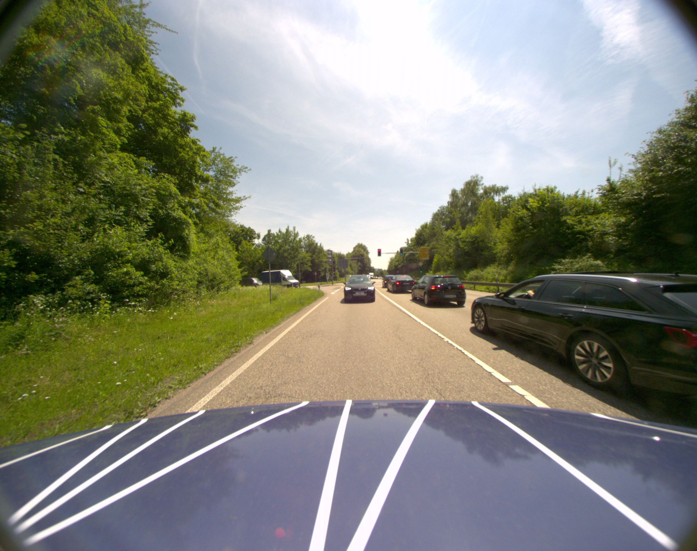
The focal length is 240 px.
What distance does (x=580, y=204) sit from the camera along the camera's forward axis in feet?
58.4

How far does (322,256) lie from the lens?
75207 mm

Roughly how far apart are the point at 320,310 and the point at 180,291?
5.76 meters

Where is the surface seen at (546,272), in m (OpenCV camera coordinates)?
(13.97, -0.40, 17.40)

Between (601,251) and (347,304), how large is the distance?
15924 mm

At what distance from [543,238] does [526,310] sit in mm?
17943

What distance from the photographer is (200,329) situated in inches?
302

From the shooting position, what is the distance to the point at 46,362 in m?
4.48

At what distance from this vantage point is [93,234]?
7.16 meters

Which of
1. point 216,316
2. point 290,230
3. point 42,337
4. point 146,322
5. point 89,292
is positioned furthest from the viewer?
point 290,230

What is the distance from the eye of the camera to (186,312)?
932cm

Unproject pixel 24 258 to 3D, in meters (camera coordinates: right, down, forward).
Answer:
(-7.00, -0.42, 5.26)

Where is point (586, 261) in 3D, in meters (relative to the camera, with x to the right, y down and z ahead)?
(14.79, -1.03, 15.28)

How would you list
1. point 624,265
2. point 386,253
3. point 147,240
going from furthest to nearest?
point 386,253 → point 624,265 → point 147,240

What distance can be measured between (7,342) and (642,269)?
71.2ft

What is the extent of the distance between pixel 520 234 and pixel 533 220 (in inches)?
57.6

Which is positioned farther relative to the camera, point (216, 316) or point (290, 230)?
point (290, 230)

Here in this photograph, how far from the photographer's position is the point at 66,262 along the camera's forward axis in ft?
20.2

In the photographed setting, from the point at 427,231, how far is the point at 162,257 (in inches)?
2289

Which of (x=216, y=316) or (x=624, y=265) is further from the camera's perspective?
(x=624, y=265)

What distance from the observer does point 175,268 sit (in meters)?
9.84

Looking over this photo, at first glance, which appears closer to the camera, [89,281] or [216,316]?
[89,281]

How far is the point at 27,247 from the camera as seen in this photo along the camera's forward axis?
525 centimetres
